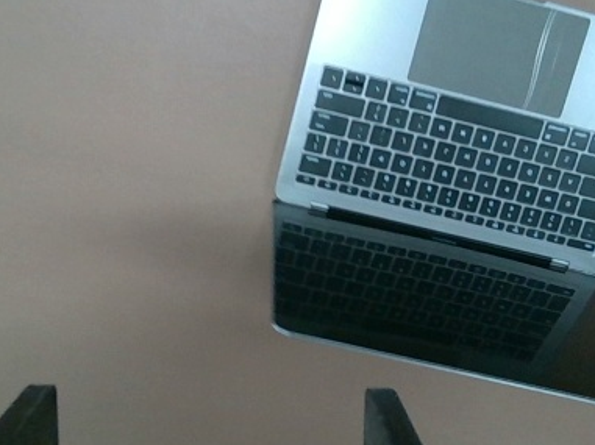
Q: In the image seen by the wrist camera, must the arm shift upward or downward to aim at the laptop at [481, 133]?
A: Up
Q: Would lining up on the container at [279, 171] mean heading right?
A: I'd need a view that shows the container, and this one doesn't.
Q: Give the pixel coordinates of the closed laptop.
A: The camera can't see the closed laptop from here.
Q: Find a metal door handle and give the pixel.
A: I can't spot any metal door handle.
